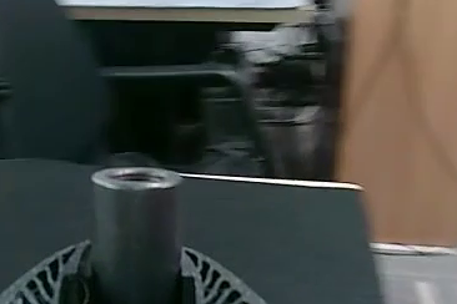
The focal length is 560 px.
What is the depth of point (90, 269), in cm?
12.7
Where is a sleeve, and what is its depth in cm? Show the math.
Pixel: (136, 209)
Endpoints: (89, 261), (180, 262)
Apparent size = sqrt((180 - 89)^2 + (262 - 261)^2) = 91 px
Actual size: about 2.0 cm
Distance from the camera = focal length * actual size / apparent size = 560 * 2.0 / 91 = 12.3 cm
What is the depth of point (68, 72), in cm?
91.0
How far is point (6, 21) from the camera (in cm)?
79.9
